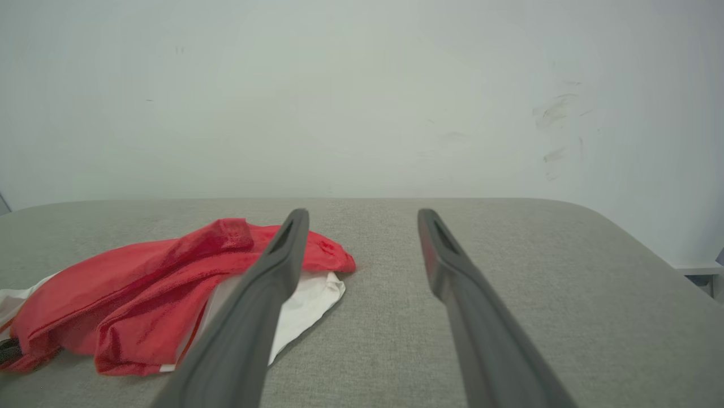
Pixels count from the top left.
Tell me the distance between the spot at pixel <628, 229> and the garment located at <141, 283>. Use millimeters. 903 mm.
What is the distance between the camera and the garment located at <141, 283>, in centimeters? 20.5 cm.
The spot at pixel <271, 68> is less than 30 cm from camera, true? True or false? False.
